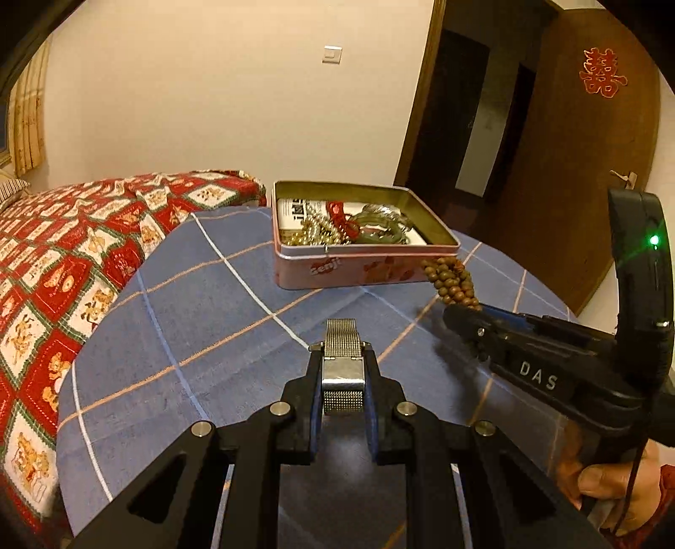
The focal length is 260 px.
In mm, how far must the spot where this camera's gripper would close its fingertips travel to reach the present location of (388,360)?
77

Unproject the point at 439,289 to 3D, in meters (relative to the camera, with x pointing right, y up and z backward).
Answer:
(0.075, 0.001, -0.186)

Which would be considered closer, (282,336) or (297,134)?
(282,336)

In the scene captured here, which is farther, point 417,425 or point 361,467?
point 361,467

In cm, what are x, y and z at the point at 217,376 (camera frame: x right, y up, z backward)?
(-8.5, -5.8, -15.8)

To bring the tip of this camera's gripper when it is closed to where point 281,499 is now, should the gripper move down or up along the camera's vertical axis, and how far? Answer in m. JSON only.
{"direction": "down", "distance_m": 0.080}

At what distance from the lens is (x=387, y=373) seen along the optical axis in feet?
0.607

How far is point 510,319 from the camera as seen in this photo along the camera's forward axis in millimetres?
153

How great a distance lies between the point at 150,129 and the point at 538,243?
2351mm

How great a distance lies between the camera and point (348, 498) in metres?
0.112

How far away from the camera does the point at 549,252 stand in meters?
1.000

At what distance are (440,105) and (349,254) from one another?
2.972m

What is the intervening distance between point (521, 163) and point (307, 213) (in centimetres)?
165.3

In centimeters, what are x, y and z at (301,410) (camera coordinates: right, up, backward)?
(-1.3, -3.9, -7.7)

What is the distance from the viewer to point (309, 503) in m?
0.107

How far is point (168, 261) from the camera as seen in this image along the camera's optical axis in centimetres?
22.5

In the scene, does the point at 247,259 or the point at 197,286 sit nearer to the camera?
the point at 197,286

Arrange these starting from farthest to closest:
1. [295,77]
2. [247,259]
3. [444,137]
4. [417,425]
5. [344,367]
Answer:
1. [444,137]
2. [295,77]
3. [247,259]
4. [344,367]
5. [417,425]

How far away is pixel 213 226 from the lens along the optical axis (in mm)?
282

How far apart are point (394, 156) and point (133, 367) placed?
1.379 metres

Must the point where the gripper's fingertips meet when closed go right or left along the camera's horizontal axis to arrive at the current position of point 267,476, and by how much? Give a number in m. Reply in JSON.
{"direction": "left", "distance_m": 0.017}

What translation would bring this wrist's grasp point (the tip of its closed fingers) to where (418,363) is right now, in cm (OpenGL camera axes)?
(6.2, -2.3, -6.5)

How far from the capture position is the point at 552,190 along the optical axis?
95.1cm

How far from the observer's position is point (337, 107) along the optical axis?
1.049m

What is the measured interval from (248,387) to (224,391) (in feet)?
0.056

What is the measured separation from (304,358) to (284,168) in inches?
52.10

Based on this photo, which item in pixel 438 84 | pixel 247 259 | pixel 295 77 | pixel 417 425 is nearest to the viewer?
pixel 417 425
